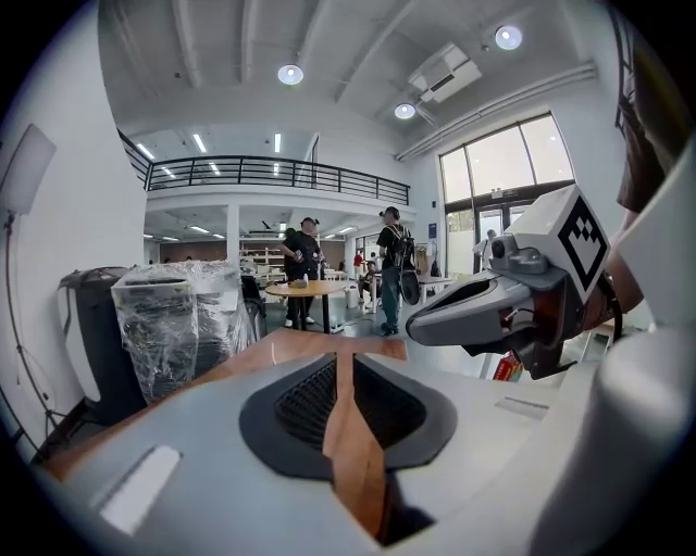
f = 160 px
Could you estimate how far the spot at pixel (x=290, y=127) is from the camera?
135.1 in.
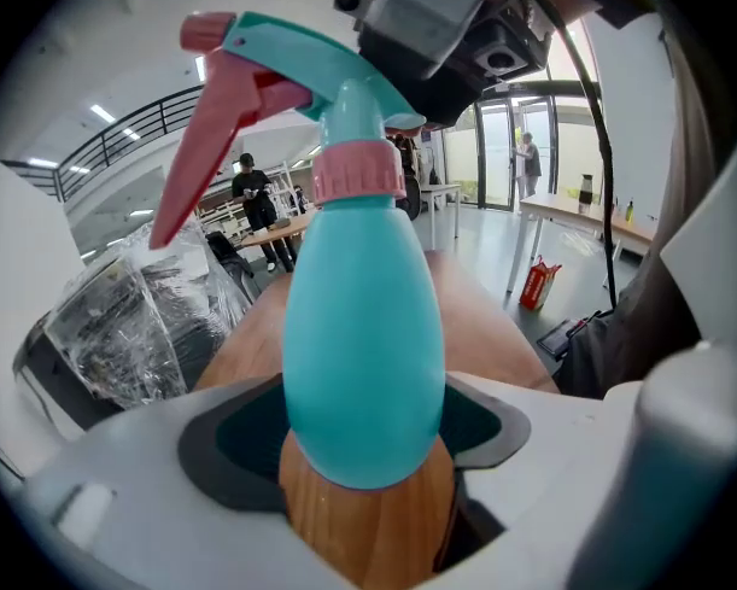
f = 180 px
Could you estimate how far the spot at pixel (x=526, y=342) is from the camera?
9.4 in.
